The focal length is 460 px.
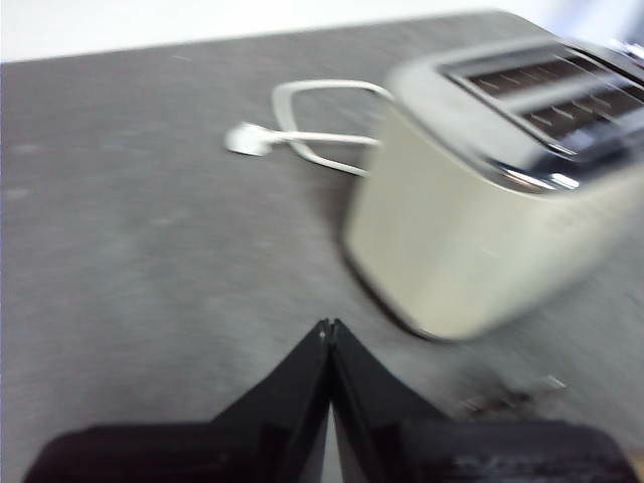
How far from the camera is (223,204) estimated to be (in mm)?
463

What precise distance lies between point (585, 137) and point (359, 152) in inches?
12.12

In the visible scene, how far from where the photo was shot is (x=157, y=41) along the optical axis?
0.670 meters

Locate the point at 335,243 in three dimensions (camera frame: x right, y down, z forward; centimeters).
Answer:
(0.6, 0.1, 44.7)

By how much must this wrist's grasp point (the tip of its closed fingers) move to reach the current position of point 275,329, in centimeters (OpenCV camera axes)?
(-4.5, 4.1, 24.6)

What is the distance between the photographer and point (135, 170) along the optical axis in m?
0.480

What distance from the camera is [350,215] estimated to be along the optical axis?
0.477 meters

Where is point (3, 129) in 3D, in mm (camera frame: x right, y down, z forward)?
(-356, -123, 499)

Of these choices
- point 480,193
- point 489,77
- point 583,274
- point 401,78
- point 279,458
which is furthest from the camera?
point 583,274

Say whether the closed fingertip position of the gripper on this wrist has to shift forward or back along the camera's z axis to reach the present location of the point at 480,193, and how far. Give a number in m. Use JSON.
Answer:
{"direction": "forward", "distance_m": 0.137}

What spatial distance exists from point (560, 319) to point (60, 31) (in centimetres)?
67.7

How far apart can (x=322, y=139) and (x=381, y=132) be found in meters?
0.255

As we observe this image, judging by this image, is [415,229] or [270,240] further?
[270,240]

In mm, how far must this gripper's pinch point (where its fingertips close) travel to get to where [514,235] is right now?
187

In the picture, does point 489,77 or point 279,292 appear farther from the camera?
point 279,292

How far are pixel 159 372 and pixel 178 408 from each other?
0.032 meters

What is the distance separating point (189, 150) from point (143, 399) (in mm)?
295

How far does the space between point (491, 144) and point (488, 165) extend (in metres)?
0.017

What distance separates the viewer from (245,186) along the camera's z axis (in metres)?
0.487

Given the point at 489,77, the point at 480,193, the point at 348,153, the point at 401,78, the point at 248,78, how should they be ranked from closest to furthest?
the point at 480,193, the point at 401,78, the point at 489,77, the point at 348,153, the point at 248,78

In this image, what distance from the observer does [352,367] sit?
99 millimetres

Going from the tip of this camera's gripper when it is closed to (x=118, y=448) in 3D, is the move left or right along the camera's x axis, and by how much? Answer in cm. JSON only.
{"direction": "left", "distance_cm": 2.6}

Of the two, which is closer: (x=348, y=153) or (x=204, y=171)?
(x=204, y=171)

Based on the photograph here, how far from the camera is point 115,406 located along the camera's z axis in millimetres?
311

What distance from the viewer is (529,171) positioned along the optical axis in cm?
24.7

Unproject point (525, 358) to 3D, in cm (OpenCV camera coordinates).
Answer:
(16.4, 9.7, 38.3)

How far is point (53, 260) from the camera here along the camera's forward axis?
15.25 inches
